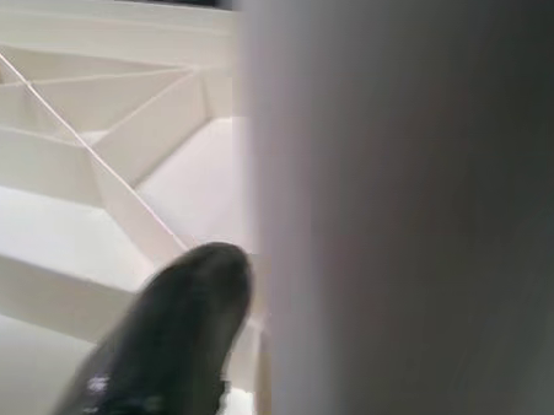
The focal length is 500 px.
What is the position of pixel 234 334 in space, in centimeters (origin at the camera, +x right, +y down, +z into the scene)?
(-0.6, 1.7, 6.9)

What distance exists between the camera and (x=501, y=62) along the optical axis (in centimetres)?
3.8

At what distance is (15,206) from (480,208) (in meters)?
0.234

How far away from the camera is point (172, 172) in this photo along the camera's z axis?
0.278 meters

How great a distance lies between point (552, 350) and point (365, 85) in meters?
0.032

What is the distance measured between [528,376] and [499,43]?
33 millimetres

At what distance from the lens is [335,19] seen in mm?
47

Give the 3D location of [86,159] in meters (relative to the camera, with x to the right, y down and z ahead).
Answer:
(-0.087, -0.022, 0.236)

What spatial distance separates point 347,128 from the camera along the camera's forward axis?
4.8 centimetres

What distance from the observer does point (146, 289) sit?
0.232 ft

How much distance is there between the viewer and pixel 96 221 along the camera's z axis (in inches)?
8.79

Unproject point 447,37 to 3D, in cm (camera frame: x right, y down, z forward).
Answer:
(1.4, -1.4, 3.9)

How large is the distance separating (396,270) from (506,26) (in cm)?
2.3

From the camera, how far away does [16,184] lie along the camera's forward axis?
0.249 meters

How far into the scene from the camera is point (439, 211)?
0.144 ft

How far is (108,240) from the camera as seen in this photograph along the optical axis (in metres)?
0.212

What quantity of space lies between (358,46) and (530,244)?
24 millimetres

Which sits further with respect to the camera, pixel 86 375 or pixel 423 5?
pixel 86 375
